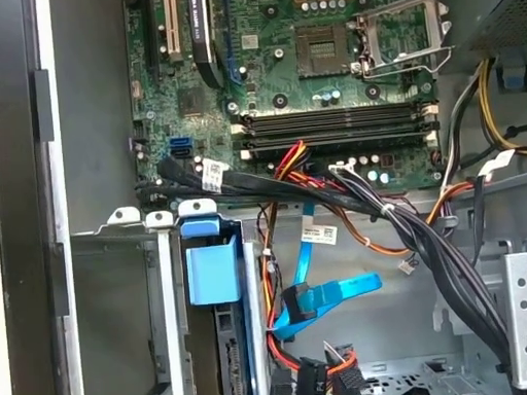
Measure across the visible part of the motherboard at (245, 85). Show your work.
True span ≈ 24.5 cm
Endpoints: (131, 85), (434, 85)
Apparent span = 434 − 131 = 303 px
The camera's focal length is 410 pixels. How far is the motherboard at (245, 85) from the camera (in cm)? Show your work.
Distance from the camera = focal length × true span / apparent span = 410 × 24.5 / 303 = 33.2 cm
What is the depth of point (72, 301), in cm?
17.7
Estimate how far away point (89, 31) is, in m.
0.27
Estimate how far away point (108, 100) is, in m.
0.28
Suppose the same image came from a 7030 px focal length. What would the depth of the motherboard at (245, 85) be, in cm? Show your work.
Distance from the camera = focal length × true span / apparent span = 7030 × 24.5 / 303 = 568.4 cm
